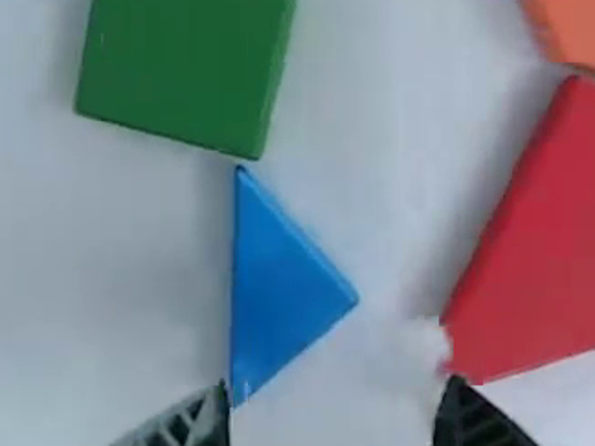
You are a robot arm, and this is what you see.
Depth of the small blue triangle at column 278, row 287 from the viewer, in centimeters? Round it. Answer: 16 centimeters
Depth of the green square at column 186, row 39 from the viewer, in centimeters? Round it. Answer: 15 centimeters
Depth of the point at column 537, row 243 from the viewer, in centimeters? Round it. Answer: 15 centimeters
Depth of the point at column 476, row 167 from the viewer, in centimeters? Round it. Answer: 16 centimeters
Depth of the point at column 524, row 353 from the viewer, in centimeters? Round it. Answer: 16 centimeters
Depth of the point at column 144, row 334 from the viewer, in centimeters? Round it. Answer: 17 centimeters
